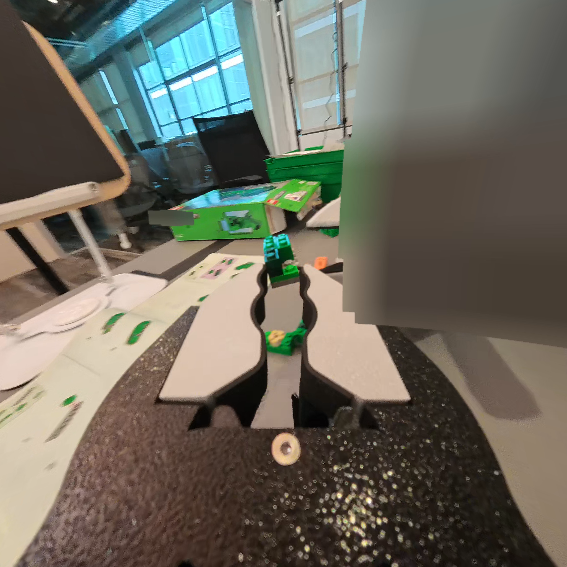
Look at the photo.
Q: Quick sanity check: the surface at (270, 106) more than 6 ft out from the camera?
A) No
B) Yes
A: B
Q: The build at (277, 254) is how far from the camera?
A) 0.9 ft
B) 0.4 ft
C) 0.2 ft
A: B
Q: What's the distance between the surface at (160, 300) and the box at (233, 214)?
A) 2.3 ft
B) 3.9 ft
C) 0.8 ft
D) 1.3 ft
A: C
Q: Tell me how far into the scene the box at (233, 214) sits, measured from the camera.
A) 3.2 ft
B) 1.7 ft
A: B
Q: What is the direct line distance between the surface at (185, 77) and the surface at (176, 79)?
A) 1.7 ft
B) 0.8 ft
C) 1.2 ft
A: B
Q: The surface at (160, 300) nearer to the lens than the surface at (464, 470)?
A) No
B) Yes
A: A
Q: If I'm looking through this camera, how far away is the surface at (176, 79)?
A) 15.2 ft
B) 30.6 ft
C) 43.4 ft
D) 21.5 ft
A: A
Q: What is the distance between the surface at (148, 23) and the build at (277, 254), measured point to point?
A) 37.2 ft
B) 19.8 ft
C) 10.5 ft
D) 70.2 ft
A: B
